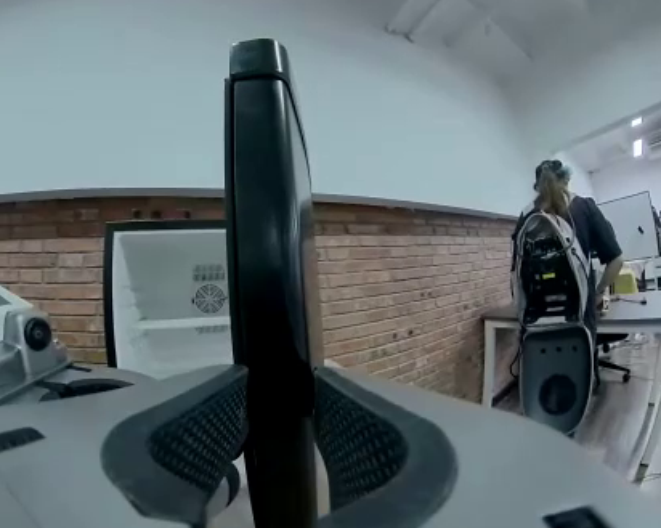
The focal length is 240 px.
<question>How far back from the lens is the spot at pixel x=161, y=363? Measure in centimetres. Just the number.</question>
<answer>53.6</answer>
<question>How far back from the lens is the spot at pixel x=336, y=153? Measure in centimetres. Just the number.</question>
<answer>97.8</answer>
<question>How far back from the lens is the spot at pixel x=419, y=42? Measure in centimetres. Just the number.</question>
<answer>147.6</answer>
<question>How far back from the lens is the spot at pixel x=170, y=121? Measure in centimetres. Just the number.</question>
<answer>66.8</answer>
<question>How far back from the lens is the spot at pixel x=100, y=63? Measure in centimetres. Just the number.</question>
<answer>51.5</answer>
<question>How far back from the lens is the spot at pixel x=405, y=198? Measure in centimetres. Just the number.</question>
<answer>113.4</answer>
